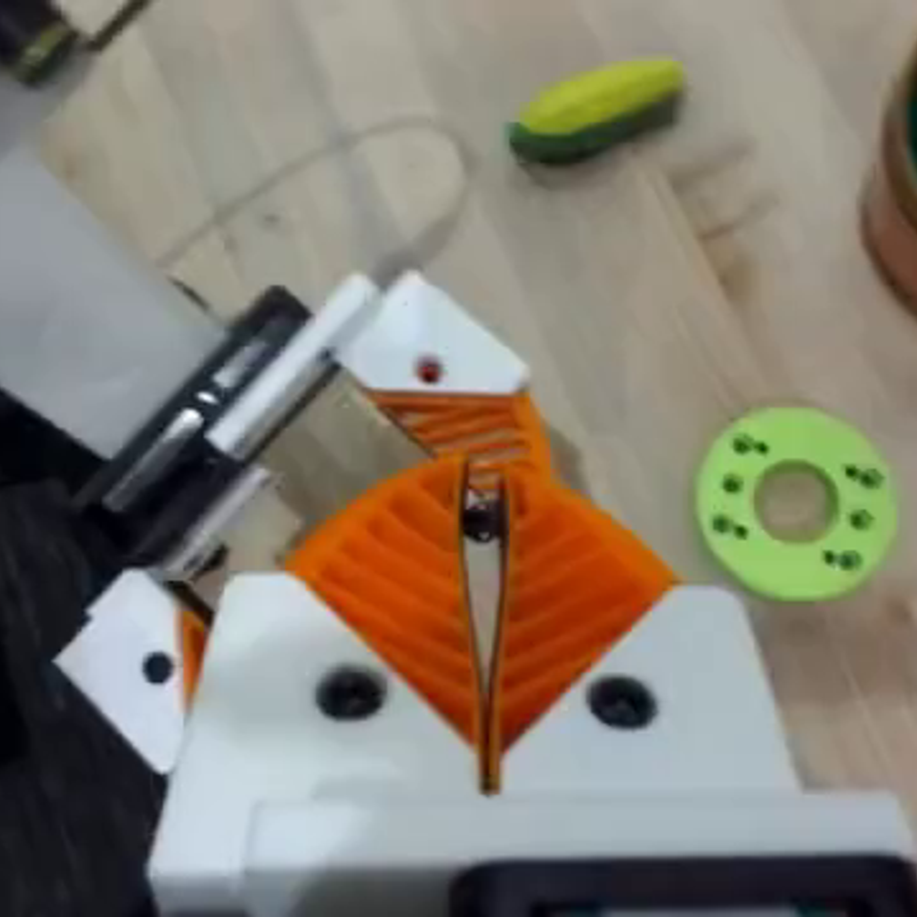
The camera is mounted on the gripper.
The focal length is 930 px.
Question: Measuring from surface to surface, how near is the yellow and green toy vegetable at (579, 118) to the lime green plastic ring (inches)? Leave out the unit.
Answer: 5.8

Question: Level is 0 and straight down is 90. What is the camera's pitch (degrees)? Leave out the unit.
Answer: 79

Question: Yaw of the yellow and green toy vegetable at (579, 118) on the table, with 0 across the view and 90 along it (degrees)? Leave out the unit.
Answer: 23

